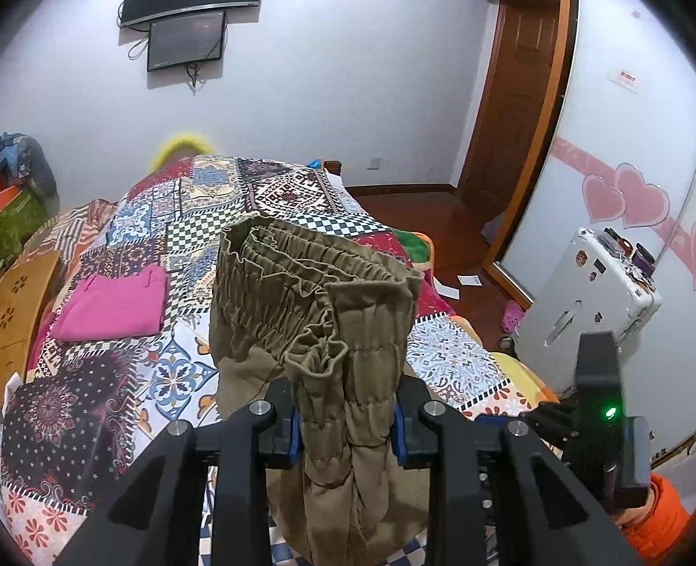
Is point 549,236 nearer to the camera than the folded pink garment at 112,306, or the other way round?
the folded pink garment at 112,306
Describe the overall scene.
A black gripper holds up an olive-brown garment with a gathered, elastic-looking band over a bed covered in a patchwork-patterned spread. A folded pink cloth lies on the bed, and a white box-like item with stickers stands to the right. The room has pale walls, some with pink heart decorations, and an open doorway with a brown door.
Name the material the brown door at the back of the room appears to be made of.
Dark brown wood
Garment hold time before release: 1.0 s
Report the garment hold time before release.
The garment hold time before release is 1.0 s.
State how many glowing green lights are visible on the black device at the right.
There is one glowing green light.
